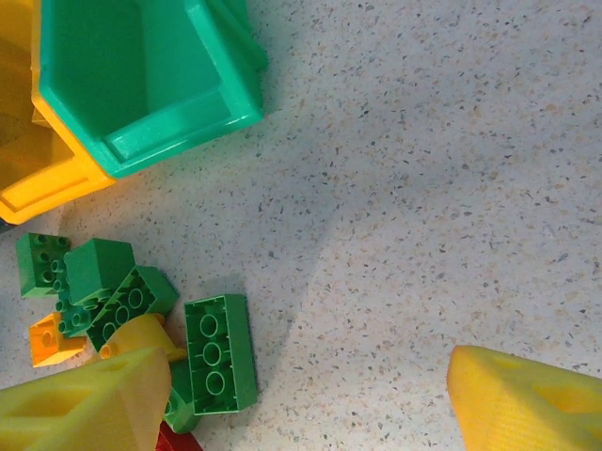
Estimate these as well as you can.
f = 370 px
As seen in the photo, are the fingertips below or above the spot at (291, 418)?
above
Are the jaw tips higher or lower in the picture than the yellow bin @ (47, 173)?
lower
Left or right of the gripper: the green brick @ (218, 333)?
left
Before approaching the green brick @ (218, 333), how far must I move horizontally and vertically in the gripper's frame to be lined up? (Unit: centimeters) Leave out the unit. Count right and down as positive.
(-5.0, 7.5)
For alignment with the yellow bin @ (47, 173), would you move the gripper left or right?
left
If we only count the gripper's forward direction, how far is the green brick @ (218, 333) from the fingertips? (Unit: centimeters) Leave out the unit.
9.5
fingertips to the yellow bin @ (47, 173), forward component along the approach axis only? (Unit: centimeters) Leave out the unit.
18.7
